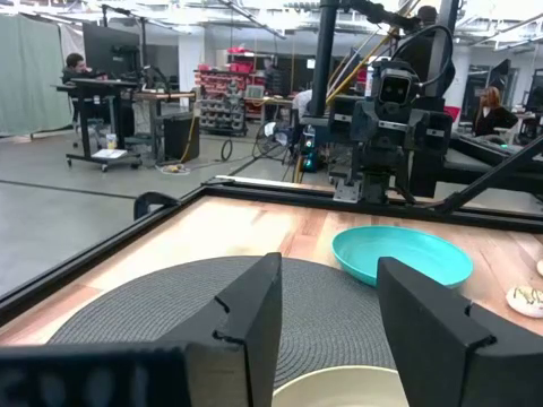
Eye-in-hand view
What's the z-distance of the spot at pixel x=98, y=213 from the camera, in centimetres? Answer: About 240.2cm from the camera.
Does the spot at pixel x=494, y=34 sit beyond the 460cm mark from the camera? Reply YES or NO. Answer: NO.
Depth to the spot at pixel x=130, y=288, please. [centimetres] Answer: The camera is 36.3cm from the spot at pixel x=130, y=288.
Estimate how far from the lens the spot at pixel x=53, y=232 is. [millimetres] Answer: It's about 2153mm away.
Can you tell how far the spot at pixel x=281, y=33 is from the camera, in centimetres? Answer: I'd estimate 373.4cm.
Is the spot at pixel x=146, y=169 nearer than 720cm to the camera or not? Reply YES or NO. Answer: YES.
